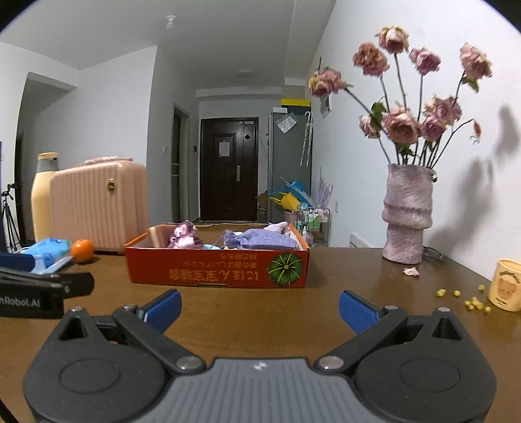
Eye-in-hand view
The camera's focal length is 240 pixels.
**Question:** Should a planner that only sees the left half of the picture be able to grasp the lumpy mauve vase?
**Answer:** No

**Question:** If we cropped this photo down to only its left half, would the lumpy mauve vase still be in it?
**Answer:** No

